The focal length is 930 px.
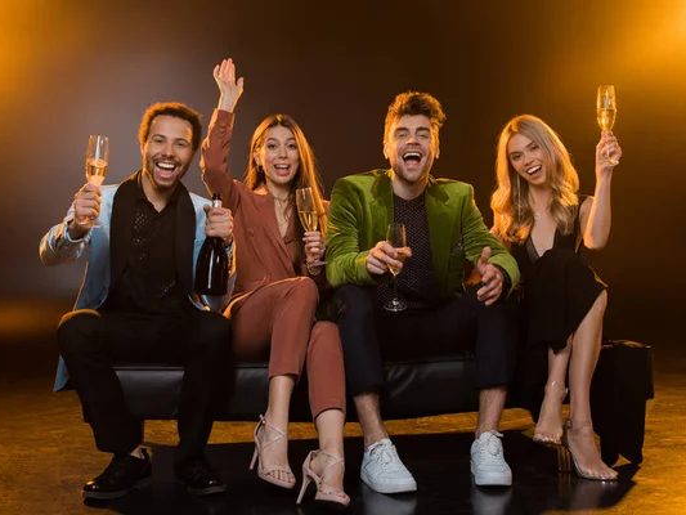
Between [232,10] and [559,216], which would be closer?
[559,216]

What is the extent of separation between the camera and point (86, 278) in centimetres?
319

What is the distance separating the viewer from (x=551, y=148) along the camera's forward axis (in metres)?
3.56

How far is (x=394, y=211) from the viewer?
3427mm

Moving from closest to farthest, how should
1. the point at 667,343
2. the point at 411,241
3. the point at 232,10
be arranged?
the point at 411,241, the point at 667,343, the point at 232,10

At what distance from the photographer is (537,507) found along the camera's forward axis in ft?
8.99

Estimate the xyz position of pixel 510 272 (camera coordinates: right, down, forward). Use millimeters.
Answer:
(572, 51, 3184)

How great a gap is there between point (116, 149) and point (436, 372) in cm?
468

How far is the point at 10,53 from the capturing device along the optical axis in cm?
712

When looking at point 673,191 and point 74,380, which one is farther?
point 673,191

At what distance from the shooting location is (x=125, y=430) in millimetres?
2938

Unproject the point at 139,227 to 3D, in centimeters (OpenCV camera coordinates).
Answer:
(-72, -11, 326)

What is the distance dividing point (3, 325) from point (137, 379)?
4107 millimetres

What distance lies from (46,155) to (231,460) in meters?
4.56

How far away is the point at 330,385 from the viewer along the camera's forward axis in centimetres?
292

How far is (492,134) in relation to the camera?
723cm

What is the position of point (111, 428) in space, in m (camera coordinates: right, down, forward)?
(-0.73, 0.54, 2.91)

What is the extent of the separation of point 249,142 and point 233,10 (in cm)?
103

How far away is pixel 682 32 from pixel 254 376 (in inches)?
225

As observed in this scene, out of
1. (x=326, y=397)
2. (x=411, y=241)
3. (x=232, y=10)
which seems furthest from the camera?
(x=232, y=10)

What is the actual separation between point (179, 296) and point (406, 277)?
82 cm

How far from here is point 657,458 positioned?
3.29 meters

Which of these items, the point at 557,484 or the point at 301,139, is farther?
the point at 301,139
